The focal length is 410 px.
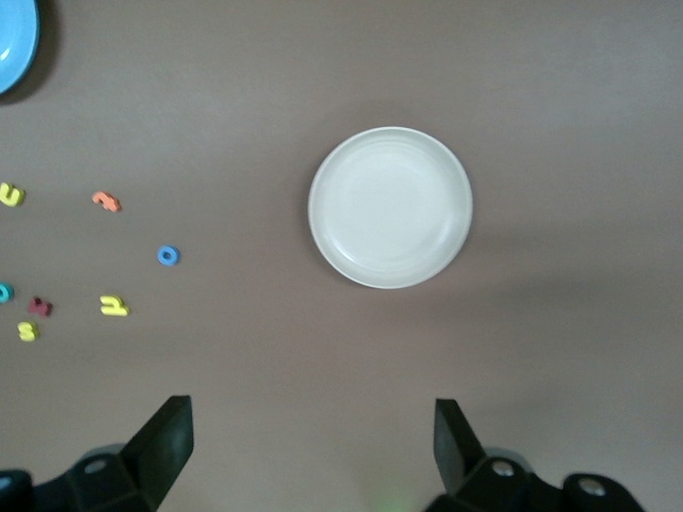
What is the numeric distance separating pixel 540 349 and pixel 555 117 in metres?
0.308

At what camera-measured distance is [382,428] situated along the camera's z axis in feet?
1.975

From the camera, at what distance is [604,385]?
23.02 inches

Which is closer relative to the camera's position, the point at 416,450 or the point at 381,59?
the point at 381,59

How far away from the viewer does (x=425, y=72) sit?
0.491 metres

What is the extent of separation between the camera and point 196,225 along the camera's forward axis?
1.758 ft

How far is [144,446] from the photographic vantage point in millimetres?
115

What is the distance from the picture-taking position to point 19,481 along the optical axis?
109mm

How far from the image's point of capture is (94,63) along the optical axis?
0.490 metres

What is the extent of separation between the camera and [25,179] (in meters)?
0.520

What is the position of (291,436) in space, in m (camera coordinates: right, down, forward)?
(-0.077, 0.265, 0.607)

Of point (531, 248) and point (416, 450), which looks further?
point (416, 450)

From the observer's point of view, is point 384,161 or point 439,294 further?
point 439,294

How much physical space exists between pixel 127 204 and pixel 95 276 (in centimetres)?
11.2

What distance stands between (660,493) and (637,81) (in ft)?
1.967

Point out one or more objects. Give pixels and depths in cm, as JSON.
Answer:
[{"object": "beige plate", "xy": [391, 208], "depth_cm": 52.4}]

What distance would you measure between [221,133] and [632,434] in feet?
2.348

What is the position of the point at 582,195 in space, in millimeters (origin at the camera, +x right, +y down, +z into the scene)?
(304, -79, 524)
